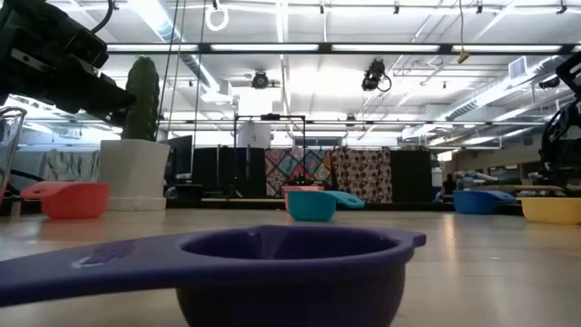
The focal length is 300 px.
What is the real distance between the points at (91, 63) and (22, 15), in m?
0.095
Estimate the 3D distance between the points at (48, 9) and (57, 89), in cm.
15.0
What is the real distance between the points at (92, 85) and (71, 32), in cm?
8.0
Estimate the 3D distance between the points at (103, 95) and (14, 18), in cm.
17.6
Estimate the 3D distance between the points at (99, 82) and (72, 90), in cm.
3.4
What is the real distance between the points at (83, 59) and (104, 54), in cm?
3.6
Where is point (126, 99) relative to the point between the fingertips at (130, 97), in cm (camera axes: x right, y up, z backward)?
-0.1, -0.4, 0.7
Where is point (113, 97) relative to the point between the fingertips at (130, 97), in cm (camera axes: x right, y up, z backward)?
-1.4, -0.3, 1.2
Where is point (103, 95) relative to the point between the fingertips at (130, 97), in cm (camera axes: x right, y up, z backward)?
-2.5, -0.1, 1.3
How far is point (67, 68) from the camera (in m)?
0.352
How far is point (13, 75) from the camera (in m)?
0.322
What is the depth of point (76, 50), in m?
0.391
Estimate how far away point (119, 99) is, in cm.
36.4
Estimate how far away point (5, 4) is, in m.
0.402
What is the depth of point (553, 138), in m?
0.586
